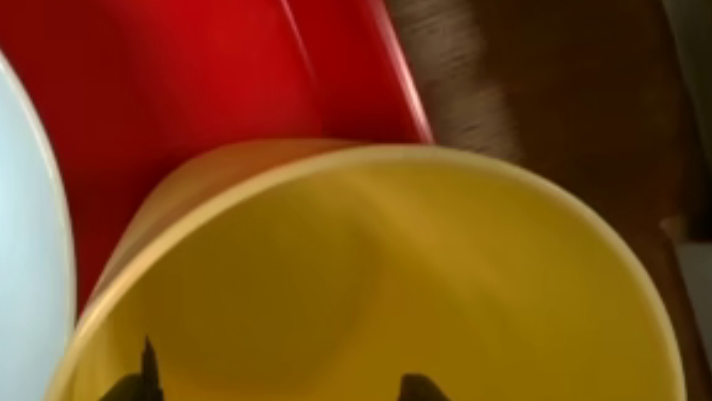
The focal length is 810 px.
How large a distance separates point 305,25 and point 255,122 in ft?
0.077

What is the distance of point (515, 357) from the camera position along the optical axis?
0.136 m

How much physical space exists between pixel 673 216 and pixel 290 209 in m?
0.111

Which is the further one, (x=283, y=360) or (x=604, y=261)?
(x=283, y=360)

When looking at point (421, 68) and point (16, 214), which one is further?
point (421, 68)

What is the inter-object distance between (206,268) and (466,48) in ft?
0.263

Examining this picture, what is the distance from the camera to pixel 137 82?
16.0cm

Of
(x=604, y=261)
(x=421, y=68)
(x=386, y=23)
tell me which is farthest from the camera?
(x=421, y=68)

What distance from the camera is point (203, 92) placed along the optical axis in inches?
6.54

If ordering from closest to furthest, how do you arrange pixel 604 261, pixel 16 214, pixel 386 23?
pixel 604 261 → pixel 16 214 → pixel 386 23

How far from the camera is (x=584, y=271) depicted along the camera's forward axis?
116mm

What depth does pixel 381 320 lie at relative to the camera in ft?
0.543

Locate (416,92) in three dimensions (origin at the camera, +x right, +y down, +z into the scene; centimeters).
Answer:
(1.2, -2.3, 16.9)

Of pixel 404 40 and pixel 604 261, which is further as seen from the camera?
pixel 404 40

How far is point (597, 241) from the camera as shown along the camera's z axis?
0.356 ft

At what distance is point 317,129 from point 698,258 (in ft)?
0.359

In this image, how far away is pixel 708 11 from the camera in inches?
7.54

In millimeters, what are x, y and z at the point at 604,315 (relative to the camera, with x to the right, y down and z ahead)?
(34, 16, 117)

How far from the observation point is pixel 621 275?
0.359 ft

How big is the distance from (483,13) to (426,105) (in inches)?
1.05

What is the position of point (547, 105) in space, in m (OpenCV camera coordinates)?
(0.047, -0.024, 0.202)

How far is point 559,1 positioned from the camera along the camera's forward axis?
0.200 metres

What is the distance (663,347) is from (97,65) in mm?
113
